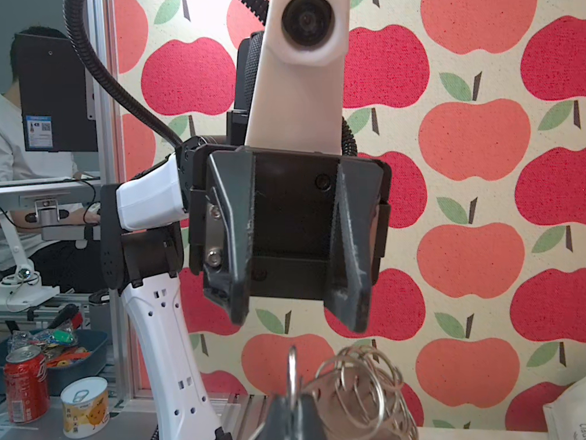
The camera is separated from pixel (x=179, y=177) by 35 centimetres.
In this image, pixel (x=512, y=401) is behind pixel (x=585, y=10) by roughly 13 centimetres.
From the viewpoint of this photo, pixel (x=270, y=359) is 80 centimetres away.
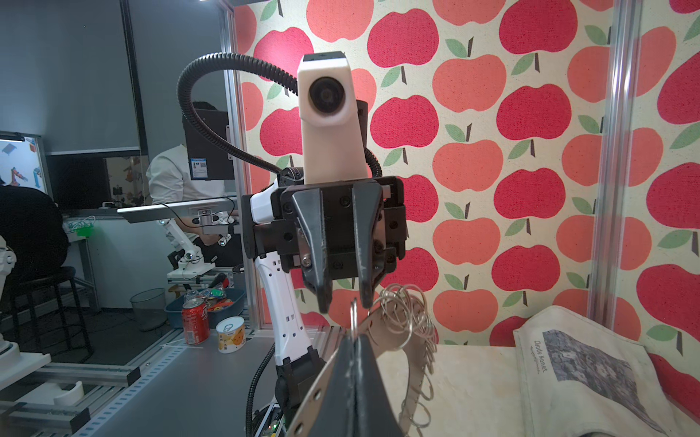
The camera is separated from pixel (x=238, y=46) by 72 centimetres.
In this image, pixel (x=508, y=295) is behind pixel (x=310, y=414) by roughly 54 centimetres.
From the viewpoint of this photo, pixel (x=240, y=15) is 70 centimetres away.
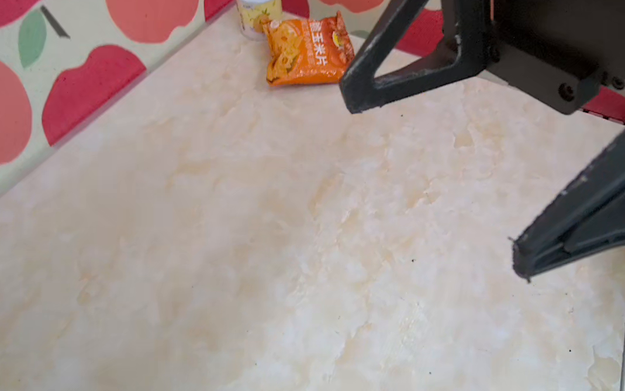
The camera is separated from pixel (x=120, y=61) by 65 centimetres.
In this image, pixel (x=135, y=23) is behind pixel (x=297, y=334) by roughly 26 centimetres.
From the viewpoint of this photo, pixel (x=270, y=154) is 54 centimetres away.
